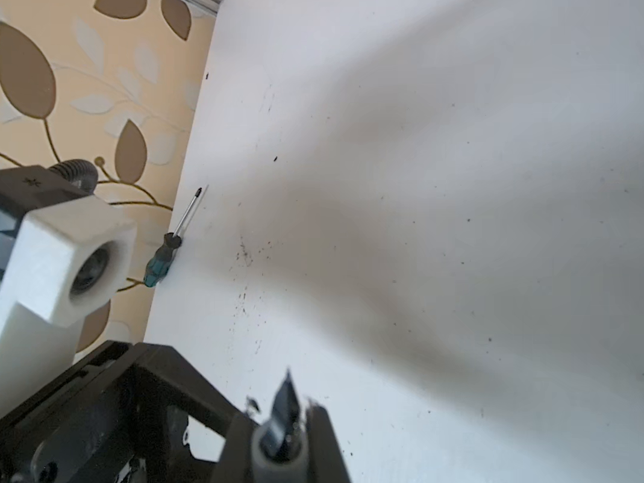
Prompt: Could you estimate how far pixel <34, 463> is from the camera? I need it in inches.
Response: I'd say 4.9 inches.

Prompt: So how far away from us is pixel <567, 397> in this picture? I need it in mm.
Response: 177 millimeters or so.

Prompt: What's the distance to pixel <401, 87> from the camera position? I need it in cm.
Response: Depth: 28.2 centimeters.

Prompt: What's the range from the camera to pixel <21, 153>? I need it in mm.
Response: Roughly 612 millimeters from the viewpoint.

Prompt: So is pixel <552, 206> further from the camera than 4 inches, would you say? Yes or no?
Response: Yes.

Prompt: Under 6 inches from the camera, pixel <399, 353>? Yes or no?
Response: No.

